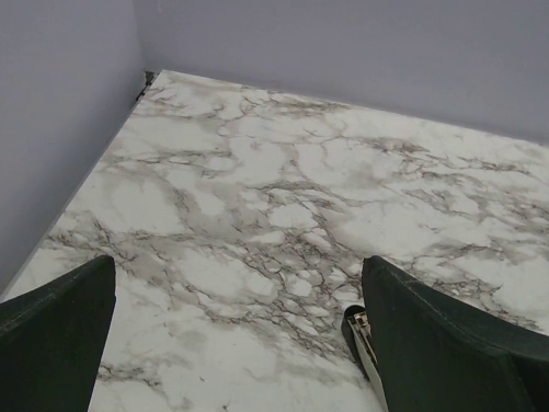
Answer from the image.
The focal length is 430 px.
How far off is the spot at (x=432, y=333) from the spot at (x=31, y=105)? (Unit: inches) 19.5 in
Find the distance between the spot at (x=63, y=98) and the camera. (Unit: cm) 51.2 cm
